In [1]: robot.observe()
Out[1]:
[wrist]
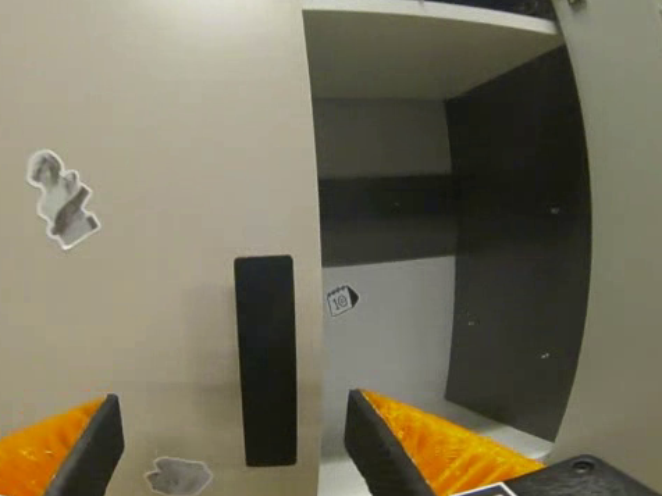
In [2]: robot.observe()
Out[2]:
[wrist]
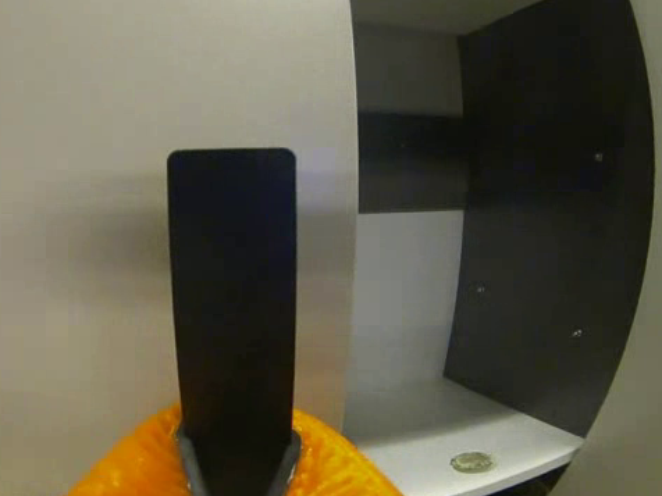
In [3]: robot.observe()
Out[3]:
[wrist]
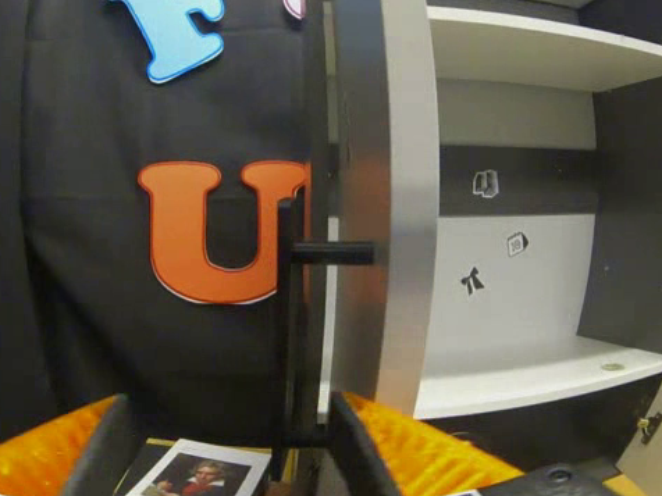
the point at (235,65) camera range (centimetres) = 77
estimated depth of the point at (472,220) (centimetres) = 68
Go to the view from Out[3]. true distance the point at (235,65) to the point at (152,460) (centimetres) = 83
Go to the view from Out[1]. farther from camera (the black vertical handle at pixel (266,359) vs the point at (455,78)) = point at (455,78)
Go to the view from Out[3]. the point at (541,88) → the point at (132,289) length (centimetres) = 85
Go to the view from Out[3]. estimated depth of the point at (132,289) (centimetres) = 80
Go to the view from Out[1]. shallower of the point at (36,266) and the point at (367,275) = point at (36,266)
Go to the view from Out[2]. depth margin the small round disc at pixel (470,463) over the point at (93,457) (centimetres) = 16
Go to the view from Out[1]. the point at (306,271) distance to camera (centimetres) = 26
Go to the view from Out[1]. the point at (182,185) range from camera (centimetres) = 24
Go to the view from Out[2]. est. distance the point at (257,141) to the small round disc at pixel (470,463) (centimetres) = 33
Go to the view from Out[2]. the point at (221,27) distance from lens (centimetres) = 14
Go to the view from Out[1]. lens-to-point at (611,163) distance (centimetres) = 29
